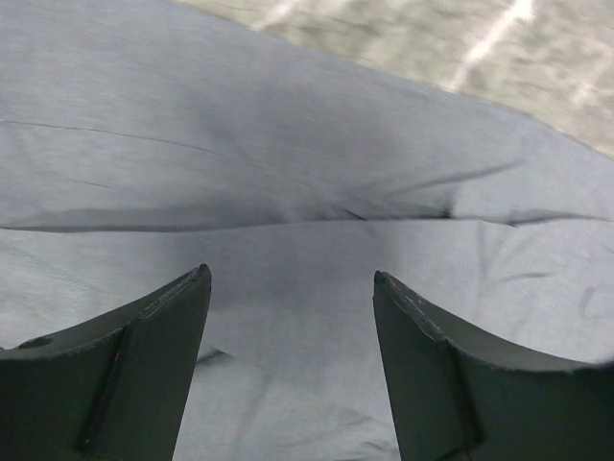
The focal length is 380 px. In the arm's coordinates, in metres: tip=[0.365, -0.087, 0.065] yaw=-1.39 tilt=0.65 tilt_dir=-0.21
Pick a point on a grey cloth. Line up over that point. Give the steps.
Grey cloth: at (174, 138)
Where the gripper would land: (268, 239)
Offset right in the picture ≈ -0.042 m
Offset up in the picture ≈ 0.052 m
Picture right, in the arm's axes = (cos(yaw), sin(yaw)) = (cos(-1.39), sin(-1.39)) = (0.180, -0.984)
Picture up, in the arm's axes = (-sin(yaw), cos(yaw)) = (0.984, 0.180)
Move = offset right × picture right + offset up × picture up = -0.042 × (0.180, -0.984) + 0.052 × (0.984, 0.180) = (0.044, 0.051) m
New position = tip + move = (0.365, -0.087) + (0.044, 0.051) = (0.409, -0.036) m
Distance to move = √(0.044² + 0.051²) = 0.067 m
Lined up before moving (within 0.02 m)? 0.067 ≥ 0.02, so no
